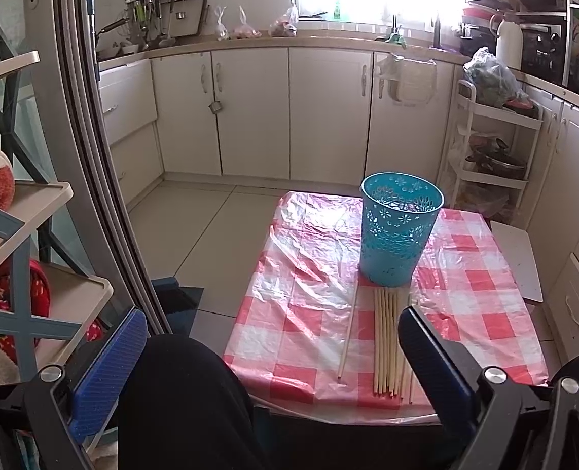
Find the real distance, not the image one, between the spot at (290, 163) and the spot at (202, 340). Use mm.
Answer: 975 mm
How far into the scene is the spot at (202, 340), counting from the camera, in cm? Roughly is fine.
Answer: 89 cm
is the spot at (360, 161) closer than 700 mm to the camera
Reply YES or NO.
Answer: NO
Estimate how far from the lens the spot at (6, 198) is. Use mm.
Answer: 238 mm
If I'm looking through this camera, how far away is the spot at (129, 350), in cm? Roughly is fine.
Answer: 9 cm
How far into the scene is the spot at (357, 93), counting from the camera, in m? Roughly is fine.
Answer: 1.26 m
